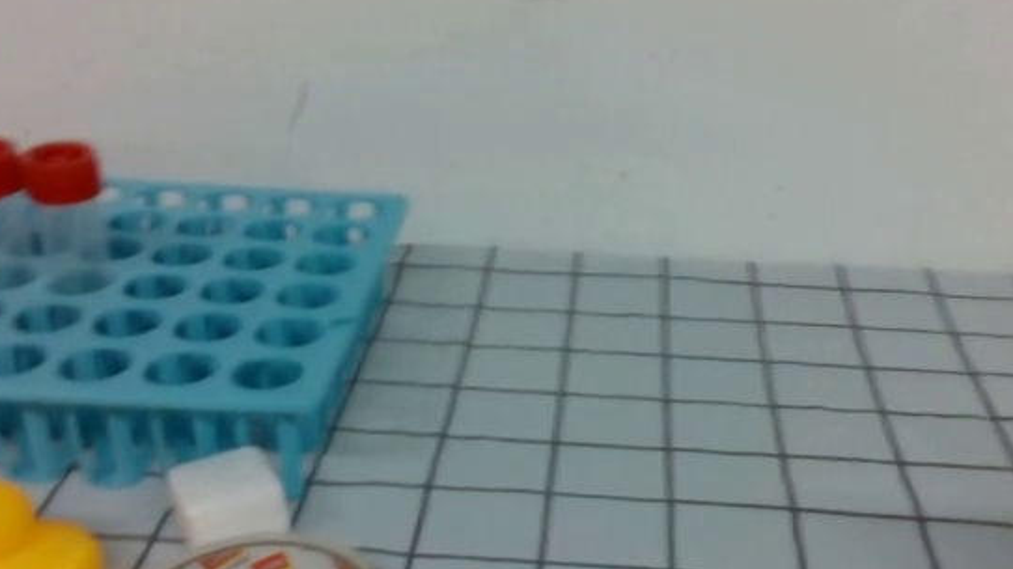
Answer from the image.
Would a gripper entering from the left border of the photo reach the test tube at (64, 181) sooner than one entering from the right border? Yes
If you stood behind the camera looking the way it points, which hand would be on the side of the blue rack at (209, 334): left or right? Left
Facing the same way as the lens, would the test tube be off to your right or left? Left
